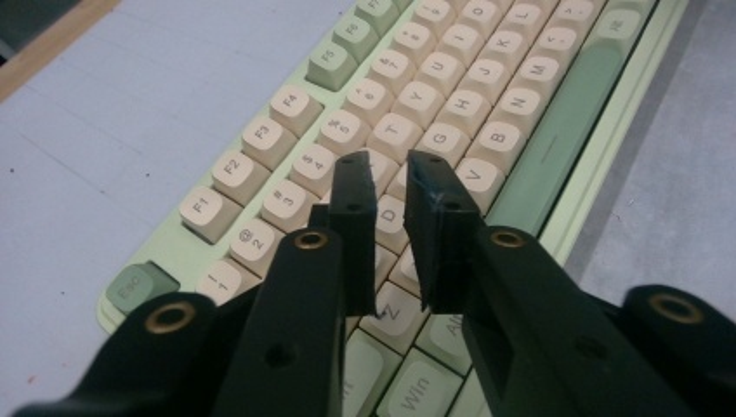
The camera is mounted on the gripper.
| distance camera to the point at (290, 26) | 25 centimetres |
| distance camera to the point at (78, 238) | 20 centimetres |
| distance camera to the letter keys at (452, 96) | 15 centimetres |
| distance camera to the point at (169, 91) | 24 centimetres |
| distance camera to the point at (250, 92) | 23 centimetres |
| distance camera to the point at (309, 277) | 7 centimetres |
